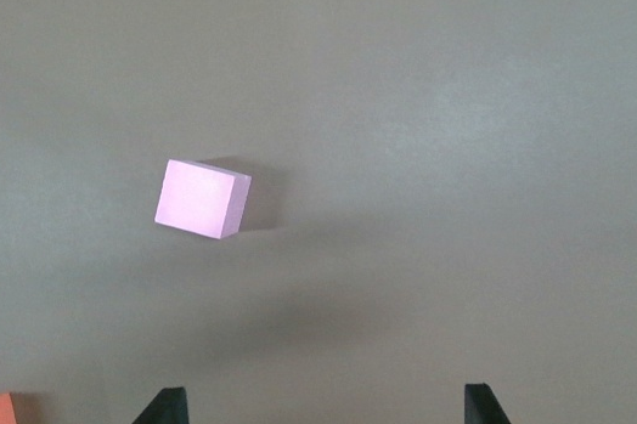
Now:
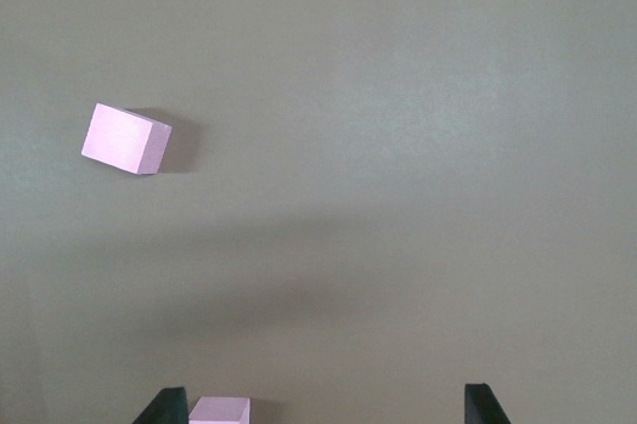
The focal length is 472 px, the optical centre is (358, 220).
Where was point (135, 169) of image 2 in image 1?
[218, 234]
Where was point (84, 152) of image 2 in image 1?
[158, 218]
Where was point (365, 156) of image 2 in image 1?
[481, 190]
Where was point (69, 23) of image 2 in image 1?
[129, 71]
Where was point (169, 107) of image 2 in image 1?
[246, 155]
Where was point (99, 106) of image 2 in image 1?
[171, 162]
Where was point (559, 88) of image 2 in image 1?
out of view
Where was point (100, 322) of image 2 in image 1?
hidden
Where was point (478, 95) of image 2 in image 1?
[614, 104]
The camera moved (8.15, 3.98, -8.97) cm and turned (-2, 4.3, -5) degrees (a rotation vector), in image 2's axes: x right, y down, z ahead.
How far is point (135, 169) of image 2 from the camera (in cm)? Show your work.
Same point in image 1: (218, 234)
Lens distortion: small
With the camera's turn undone = (218, 234) rotated by (2, -4.3, 5) degrees = (179, 204)
Disparity in x = 179 - 135 = 44 px
Pixels from centre = 179 - 358 = -179 px
Depth = (focal length * move right - pixels from centre * move ahead) / disparity = (472 * 8.15 - (-179) * (-8.97)) / 44 = (3846.8 - 1605.63) / 44 = 2241.17 / 44 = 50.9 cm
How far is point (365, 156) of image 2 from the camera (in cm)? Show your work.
Same point in image 1: (481, 190)
Lens distortion: small
With the camera's turn undone = (481, 190) rotated by (2, -4.3, 5) degrees = (447, 183)
Disparity in x = 447 - 365 = 82 px
Pixels from centre = 447 - 358 = 89 px
Depth = (focal length * move right - pixels from centre * move ahead) / disparity = (472 * 8.15 - 89 * (-8.97)) / 82 = (3846.8 - (-798.33)) / 82 = 4645.13 / 82 = 56.6 cm
